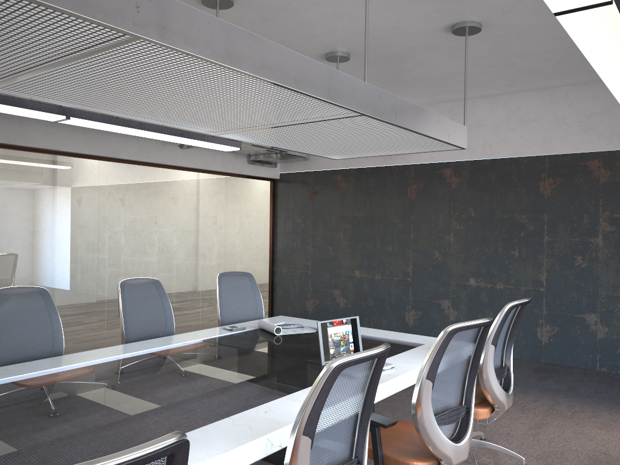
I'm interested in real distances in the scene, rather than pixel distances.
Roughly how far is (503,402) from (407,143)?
2158 millimetres

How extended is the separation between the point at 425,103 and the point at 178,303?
4454 mm

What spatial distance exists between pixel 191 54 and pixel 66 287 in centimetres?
495

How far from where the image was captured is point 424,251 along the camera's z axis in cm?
755

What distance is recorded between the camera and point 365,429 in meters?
2.15

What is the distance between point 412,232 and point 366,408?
5.70m

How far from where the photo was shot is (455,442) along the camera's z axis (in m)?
2.63

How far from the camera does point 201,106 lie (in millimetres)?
3249

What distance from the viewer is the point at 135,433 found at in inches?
85.2

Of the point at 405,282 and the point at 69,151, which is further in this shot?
the point at 405,282

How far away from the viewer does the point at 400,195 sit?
25.5ft

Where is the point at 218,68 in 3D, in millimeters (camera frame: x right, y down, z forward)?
(-420, -753, 2458)

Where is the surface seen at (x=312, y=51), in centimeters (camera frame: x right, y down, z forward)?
(3, -180, 532)

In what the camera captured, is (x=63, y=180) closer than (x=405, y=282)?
Yes

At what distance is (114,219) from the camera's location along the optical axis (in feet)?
22.3

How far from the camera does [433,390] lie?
266cm

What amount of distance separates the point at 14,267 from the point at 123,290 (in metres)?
2.42

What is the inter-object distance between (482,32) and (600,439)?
3.50m

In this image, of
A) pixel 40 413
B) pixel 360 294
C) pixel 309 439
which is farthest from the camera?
pixel 360 294

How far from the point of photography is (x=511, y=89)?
6.63 metres

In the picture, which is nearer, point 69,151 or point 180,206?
point 69,151

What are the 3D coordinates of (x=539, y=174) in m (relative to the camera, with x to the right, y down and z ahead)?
(2.84, -0.71, 6.63)

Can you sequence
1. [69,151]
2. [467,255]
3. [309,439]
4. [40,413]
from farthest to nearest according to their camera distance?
1. [467,255]
2. [69,151]
3. [40,413]
4. [309,439]
